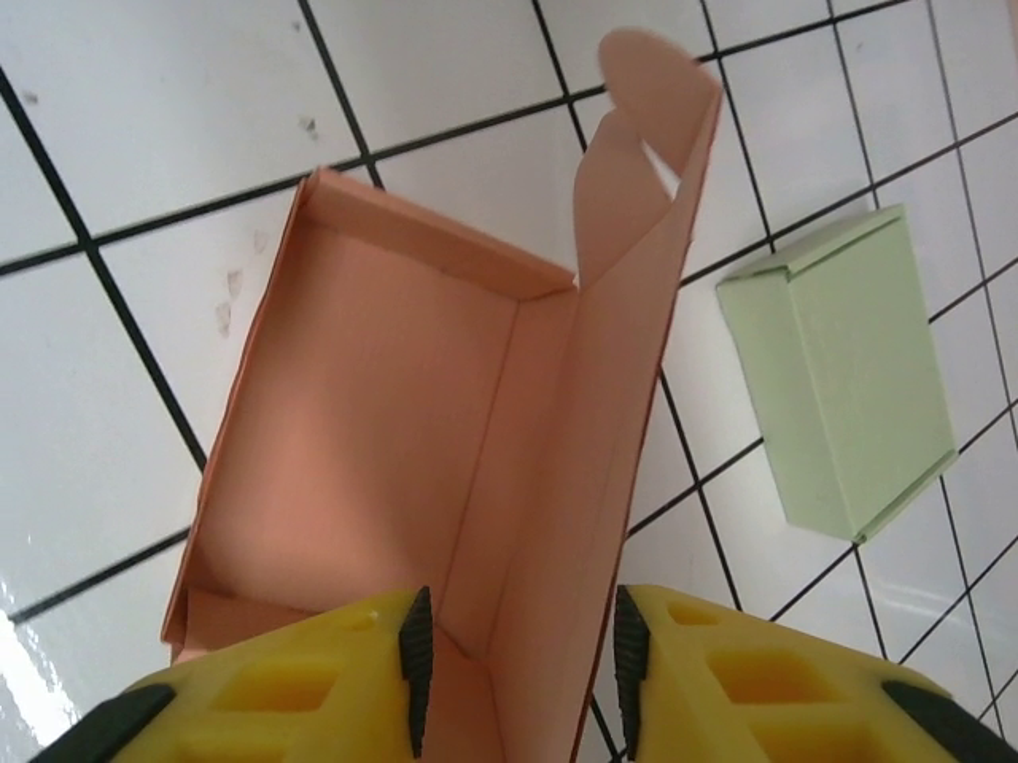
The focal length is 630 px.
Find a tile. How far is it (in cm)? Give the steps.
Location: (161, 94)
Edges: (32, 122), (311, 39)
Apparent size = √((311 − 32)² + (122 − 39)²) = 291 px
Actual size ≈ 9.5 cm
Depth = focal length × actual size / apparent size = 630 × 9.5 / 291 = 20.6 cm
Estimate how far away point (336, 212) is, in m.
0.225
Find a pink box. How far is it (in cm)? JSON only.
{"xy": [382, 463], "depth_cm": 24.3}
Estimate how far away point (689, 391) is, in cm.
32.1
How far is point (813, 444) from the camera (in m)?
0.319
